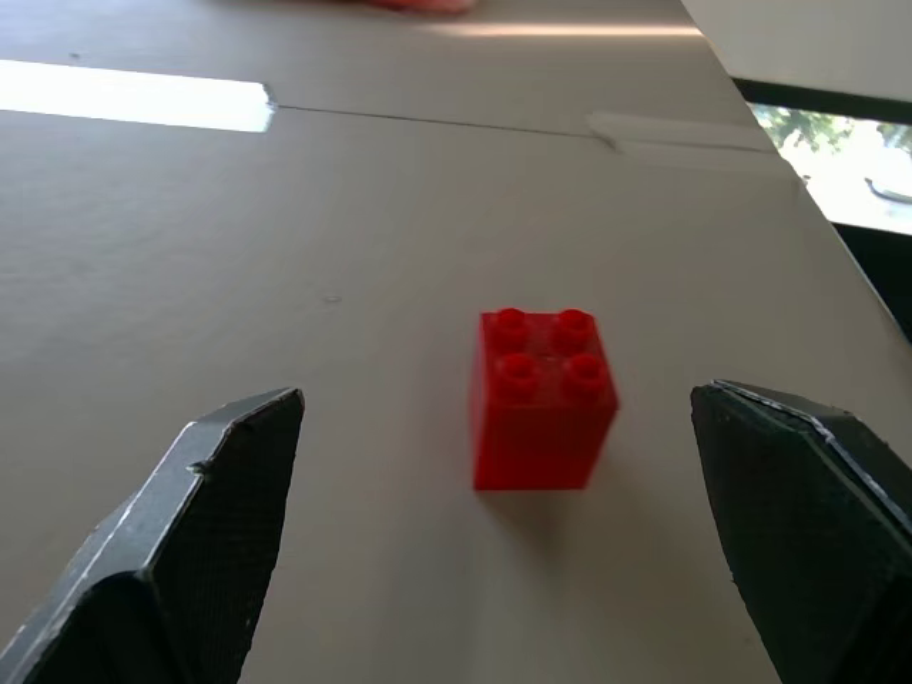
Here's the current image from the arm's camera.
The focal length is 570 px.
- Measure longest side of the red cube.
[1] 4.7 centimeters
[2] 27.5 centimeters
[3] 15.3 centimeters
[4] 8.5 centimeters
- 1
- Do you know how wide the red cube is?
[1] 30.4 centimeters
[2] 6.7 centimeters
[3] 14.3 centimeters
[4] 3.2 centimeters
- 4
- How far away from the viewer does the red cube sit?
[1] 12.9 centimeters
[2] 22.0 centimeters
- 1
